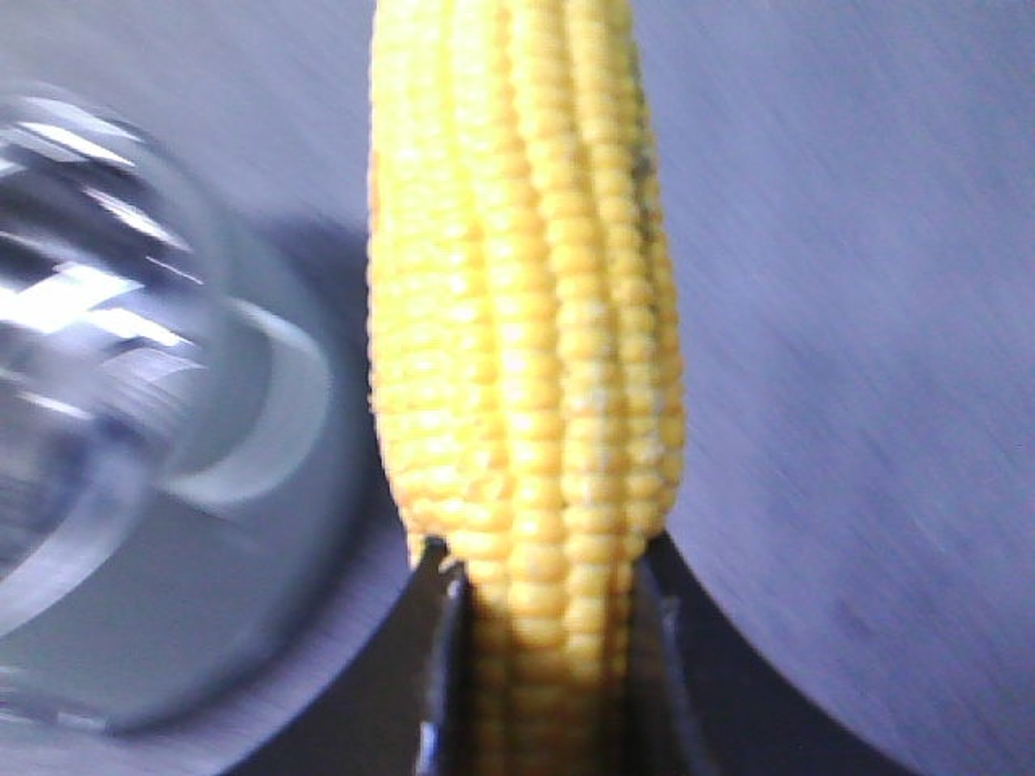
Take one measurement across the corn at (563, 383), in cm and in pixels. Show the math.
Real span ~ 4.1 cm
Opposite edges: (372, 392), (680, 378)
Span in the image = sqrt((680 - 372)**2 + (392 - 378)**2) = 308 px
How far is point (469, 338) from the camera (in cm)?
9.5
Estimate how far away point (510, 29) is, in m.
0.102
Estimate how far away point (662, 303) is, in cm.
10.1
